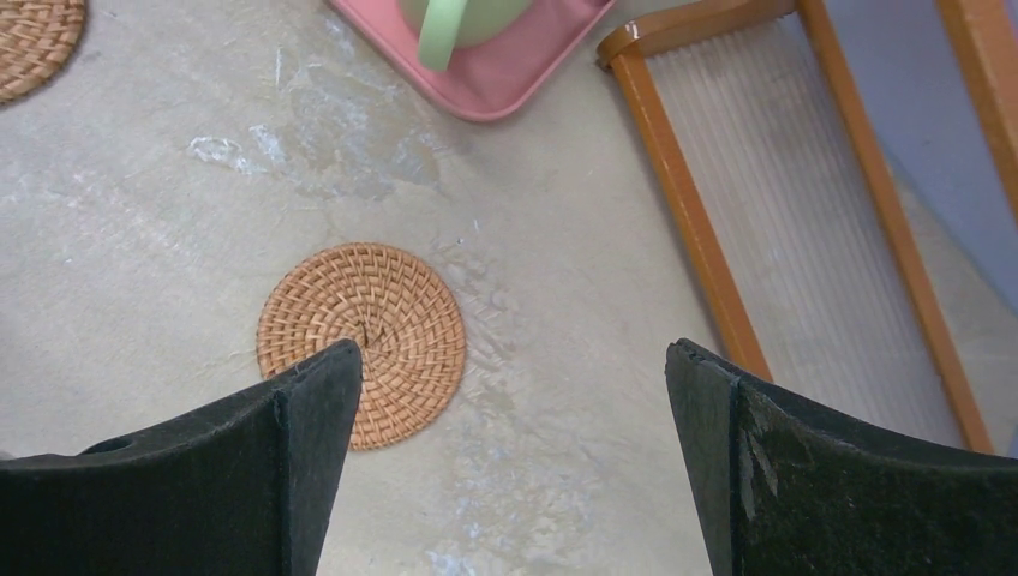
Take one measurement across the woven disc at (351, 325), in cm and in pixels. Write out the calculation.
Real size ≈ 9.8 cm
Edges: (289, 273), (446, 404)
Size in the image = sqrt((446 - 289)^2 + (404 - 273)^2) = 204 px
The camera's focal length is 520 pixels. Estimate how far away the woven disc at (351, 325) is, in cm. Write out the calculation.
Depth = focal length * real size / size in the image = 520 * 9.8 / 204 = 25.0 cm
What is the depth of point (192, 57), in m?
0.240
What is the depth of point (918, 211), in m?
0.405
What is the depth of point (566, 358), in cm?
29.3
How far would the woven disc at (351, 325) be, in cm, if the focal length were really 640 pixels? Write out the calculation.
Depth = focal length * real size / size in the image = 640 * 9.8 / 204 = 30.7 cm
